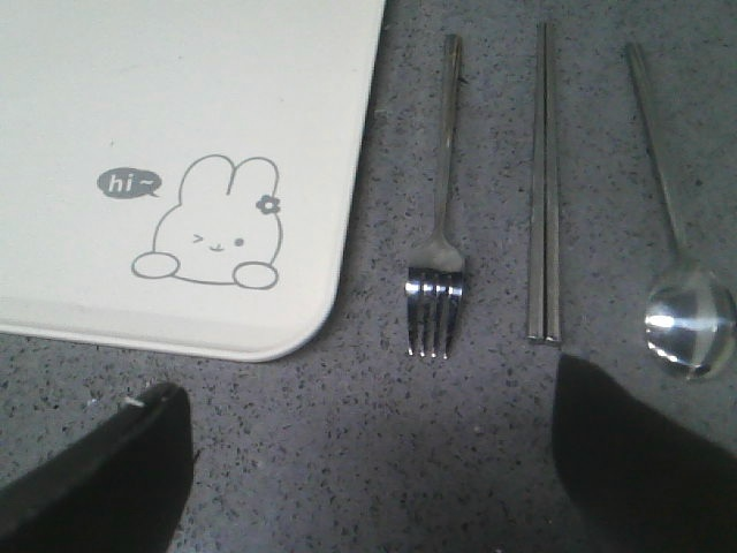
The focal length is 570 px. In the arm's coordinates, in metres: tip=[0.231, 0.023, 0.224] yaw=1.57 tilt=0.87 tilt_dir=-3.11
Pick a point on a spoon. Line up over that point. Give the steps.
Spoon: at (689, 311)
Going straight down, the gripper lands at: (391, 493)
Gap right in the image ~ 0.128 m
Gap up in the image ~ 0.070 m
Image right, in the arm's axes = (cos(yaw), sin(yaw)) = (cos(1.57), sin(1.57)) = (0.001, 1.000)
Image up, in the arm's axes = (-sin(yaw), cos(yaw)) = (-1.000, 0.001)
Move = gap right * image right + gap up * image up = 0.128 * (0.001, 1.000) + 0.070 * (-1.000, 0.001) = (-0.070, 0.128) m
Goal = tip + move = (0.231, 0.023) + (-0.070, 0.128) = (0.161, 0.151) m
Distance to move = sqrt((-0.070)**2 + 0.128**2) = 0.146 m
Lined up to begin with (within 0.02 m)? 0.146 >= 0.02, so no
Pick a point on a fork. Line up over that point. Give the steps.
Fork: at (433, 287)
Going straight down, the gripper lands at: (391, 493)
Gap right in the image ~ 0.021 m
Gap up in the image ~ 0.083 m
Image right, in the arm's axes = (cos(yaw), sin(yaw)) = (cos(1.57), sin(1.57)) = (0.001, 1.000)
Image up, in the arm's axes = (-sin(yaw), cos(yaw)) = (-1.000, 0.001)
Move = gap right * image right + gap up * image up = 0.021 * (0.001, 1.000) + 0.083 * (-1.000, 0.001) = (-0.083, 0.021) m
Goal = tip + move = (0.231, 0.023) + (-0.083, 0.021) = (0.148, 0.044) m
Distance to move = sqrt((-0.083)**2 + 0.021**2) = 0.086 m
Lined up to begin with (within 0.02 m)? 0.086 >= 0.02, so no
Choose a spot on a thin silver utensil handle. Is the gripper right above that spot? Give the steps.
Thin silver utensil handle: at (451, 52)
Going straight down, the gripper lands at: (391, 493)
Gap right in the image ~ 0.041 m
Gap up in the image ~ 0.225 m
Image right, in the arm's axes = (cos(yaw), sin(yaw)) = (cos(1.57), sin(1.57)) = (0.001, 1.000)
Image up, in the arm's axes = (-sin(yaw), cos(yaw)) = (-1.000, 0.001)
Move = gap right * image right + gap up * image up = 0.041 * (0.001, 1.000) + 0.225 * (-1.000, 0.001) = (-0.225, 0.041) m
Goal = tip + move = (0.231, 0.023) + (-0.225, 0.041) = (0.006, 0.064) m
Distance to move = sqrt((-0.225)**2 + 0.041**2) = 0.229 m
Lined up (within 0.02 m)? 0.229 >= 0.02, so no
